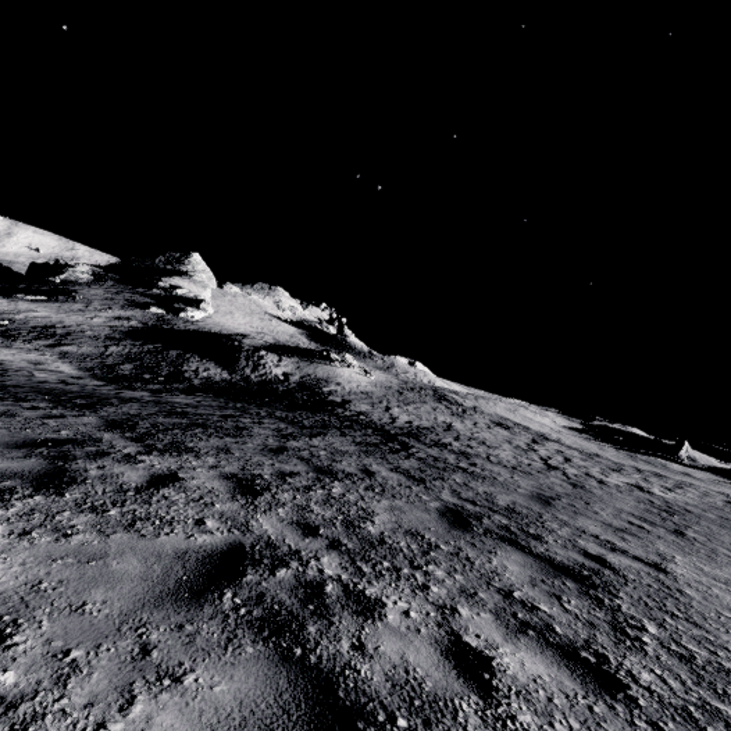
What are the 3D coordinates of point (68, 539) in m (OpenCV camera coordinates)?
(-2.26, 1.33, 3.48)

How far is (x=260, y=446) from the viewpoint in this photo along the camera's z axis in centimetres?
915

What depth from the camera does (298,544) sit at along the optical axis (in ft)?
14.5

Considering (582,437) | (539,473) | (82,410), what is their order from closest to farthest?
(82,410) < (539,473) < (582,437)

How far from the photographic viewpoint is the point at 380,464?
986 centimetres

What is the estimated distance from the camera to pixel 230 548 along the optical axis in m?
3.96

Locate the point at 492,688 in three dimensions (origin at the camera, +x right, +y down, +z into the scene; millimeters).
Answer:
(772, 1955, 2727)

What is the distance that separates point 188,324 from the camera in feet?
173

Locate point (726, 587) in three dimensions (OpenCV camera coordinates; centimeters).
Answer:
(507, 312, 623)

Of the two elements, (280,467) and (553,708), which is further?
(280,467)

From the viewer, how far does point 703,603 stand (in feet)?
17.2

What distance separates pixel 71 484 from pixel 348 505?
3.23 metres

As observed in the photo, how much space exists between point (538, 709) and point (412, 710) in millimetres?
831

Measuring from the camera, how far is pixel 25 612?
2537 mm

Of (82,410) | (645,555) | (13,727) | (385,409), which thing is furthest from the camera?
(385,409)

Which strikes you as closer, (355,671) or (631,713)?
(355,671)

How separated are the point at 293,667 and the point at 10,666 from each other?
1342mm

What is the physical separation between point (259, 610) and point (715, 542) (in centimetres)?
1066

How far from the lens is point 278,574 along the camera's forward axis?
3662 mm

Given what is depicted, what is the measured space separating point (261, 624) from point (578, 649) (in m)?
2.48

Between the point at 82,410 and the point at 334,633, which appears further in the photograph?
the point at 82,410

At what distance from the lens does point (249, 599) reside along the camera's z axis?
318 centimetres

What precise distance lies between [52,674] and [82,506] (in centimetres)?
233
